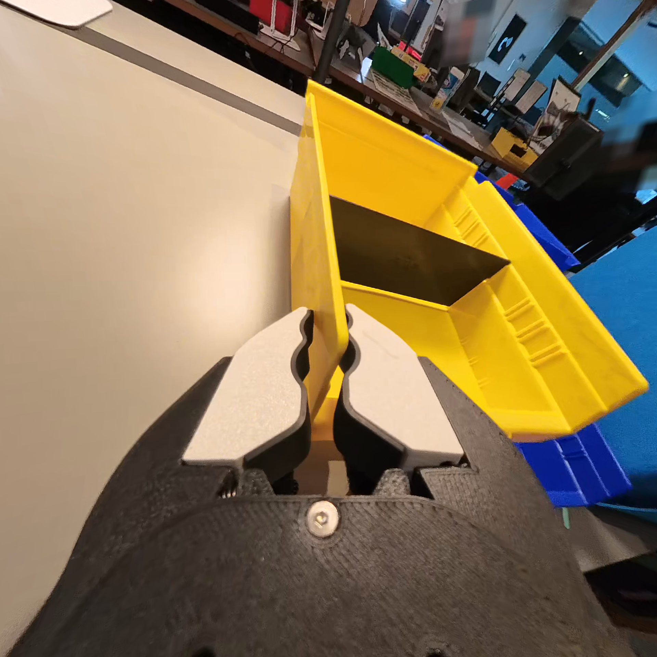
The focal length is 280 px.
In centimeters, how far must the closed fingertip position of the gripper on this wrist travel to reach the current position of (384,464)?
8.9

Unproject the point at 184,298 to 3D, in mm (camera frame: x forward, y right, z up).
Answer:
(195, -102, 21)

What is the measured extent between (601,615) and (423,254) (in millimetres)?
235

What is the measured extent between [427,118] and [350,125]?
1672 mm

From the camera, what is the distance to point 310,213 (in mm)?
181

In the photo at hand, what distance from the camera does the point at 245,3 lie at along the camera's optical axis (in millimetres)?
1352

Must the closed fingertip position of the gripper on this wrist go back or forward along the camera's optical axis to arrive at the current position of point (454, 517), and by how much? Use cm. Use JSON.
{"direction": "back", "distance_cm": 9.4}

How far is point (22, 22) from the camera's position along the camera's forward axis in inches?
11.62

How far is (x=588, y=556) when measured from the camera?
14.19 inches

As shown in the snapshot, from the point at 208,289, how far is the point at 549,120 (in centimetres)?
290.8

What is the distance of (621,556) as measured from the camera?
1.253 feet

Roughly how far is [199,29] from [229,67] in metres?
1.241

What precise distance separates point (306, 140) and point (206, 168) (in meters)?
0.127

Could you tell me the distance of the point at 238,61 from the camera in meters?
1.296

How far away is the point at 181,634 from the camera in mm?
38

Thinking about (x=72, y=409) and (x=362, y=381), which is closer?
(x=362, y=381)

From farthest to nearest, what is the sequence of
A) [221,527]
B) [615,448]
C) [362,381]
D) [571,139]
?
1. [571,139]
2. [615,448]
3. [362,381]
4. [221,527]

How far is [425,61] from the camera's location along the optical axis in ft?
9.313

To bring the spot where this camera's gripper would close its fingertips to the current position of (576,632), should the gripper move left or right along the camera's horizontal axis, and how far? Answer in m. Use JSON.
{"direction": "right", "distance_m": 0.036}

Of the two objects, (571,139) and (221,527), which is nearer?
(221,527)

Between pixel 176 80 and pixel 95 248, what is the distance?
32.7 centimetres

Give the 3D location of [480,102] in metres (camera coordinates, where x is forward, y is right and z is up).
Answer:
(4.149, 2.295, 3.397)

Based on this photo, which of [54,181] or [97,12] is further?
[97,12]

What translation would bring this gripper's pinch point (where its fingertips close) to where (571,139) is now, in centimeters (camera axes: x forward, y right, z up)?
(114.4, 113.7, 87.3)

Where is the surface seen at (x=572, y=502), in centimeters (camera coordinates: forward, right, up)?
(33.5, 29.7, -21.2)

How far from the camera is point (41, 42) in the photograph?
0.950 feet

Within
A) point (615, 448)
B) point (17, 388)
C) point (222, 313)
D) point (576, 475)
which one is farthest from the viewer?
point (615, 448)
